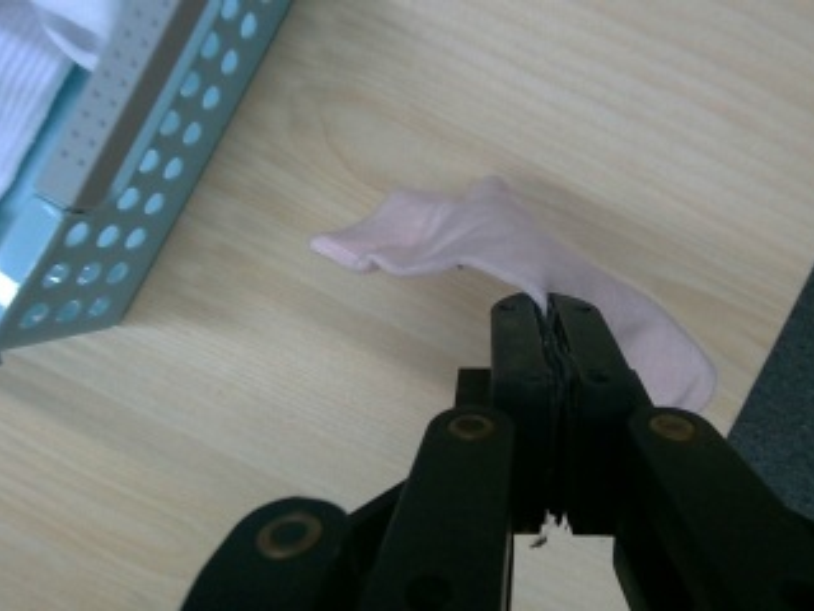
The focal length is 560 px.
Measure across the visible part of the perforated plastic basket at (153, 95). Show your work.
Real size ≈ 6.5 cm
Opposite edges: (39, 138), (172, 223)
Size in the image = √((172 - 39)² + (223 - 138)²) = 158 px
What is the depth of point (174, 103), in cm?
18.6
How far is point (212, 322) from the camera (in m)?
0.23
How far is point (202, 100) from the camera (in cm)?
20.1
